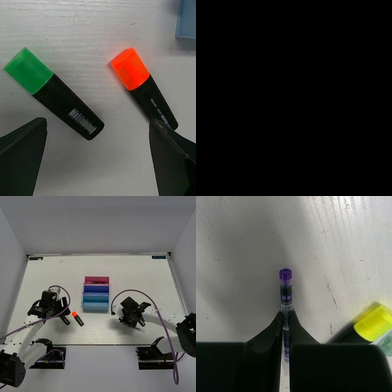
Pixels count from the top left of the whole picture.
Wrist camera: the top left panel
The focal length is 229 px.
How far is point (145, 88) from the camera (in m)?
0.220
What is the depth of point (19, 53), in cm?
18.8
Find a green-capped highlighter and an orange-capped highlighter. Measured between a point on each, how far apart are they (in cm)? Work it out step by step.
Green-capped highlighter: at (54, 94), depth ≈ 19.9 cm
Orange-capped highlighter: at (144, 92), depth ≈ 22.1 cm
Gap across the image ≈ 8.2 cm
Depth gap = 22.1 - 19.9 = 2.2 cm
Total distance = sqrt(gap across the image^2 + depth gap^2) = sqrt(8.2^2 + 2.2^2) = 8.5 cm
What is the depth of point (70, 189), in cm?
25.0
